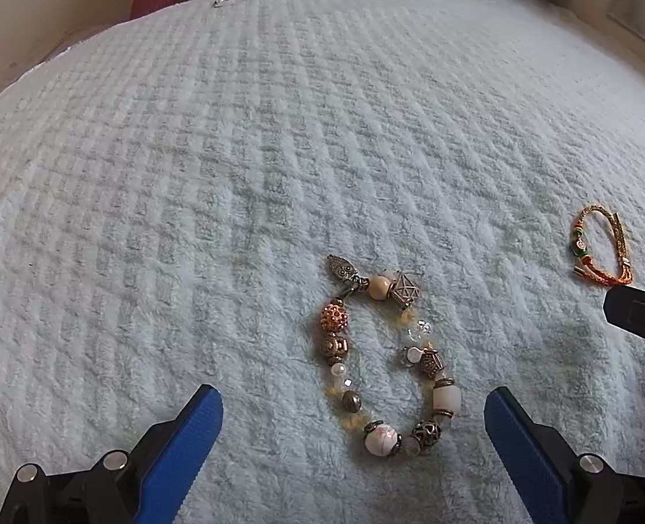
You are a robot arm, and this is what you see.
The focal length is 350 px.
[request] If you measured straight from point (252, 78) to point (84, 405) with a ruler, what would you get (mm)?
[reply] 247mm
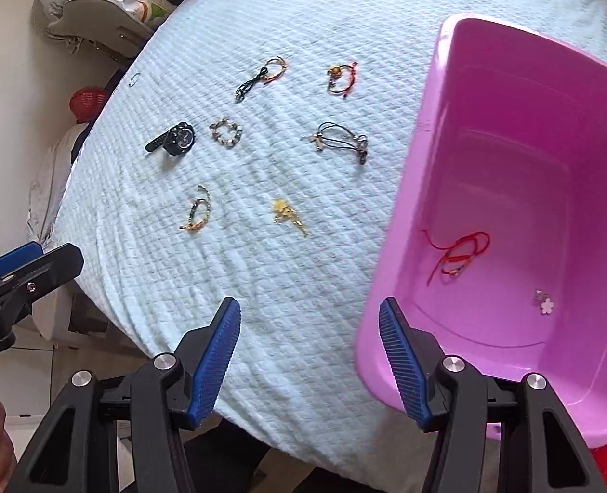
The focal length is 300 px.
[request] If you measured straight from point (452, 362) to point (147, 119) with a ruler, what would you get (mm)?
[reply] 765mm
